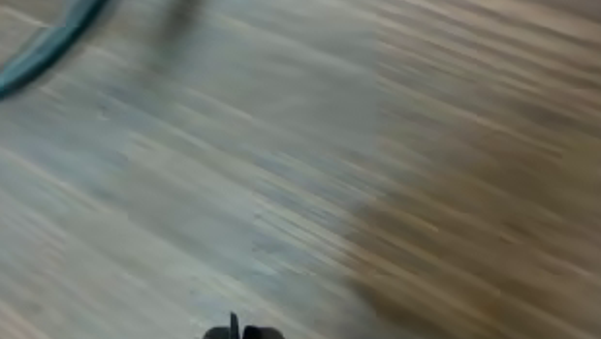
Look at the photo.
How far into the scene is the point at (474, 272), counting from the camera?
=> 9.7 cm
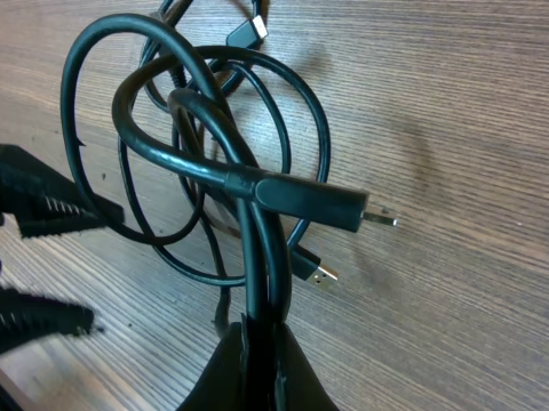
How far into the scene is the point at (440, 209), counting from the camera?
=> 20.8 cm
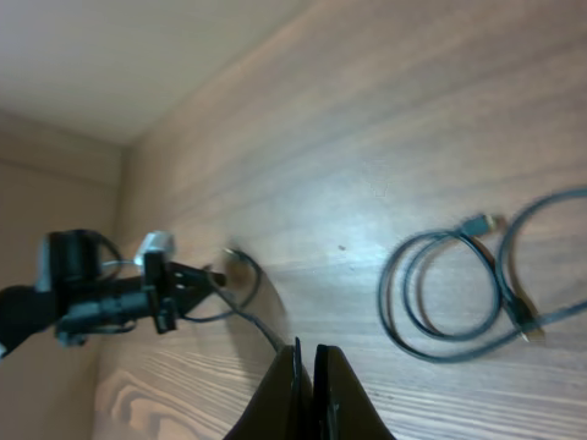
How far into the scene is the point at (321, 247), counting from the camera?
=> 47.7 cm
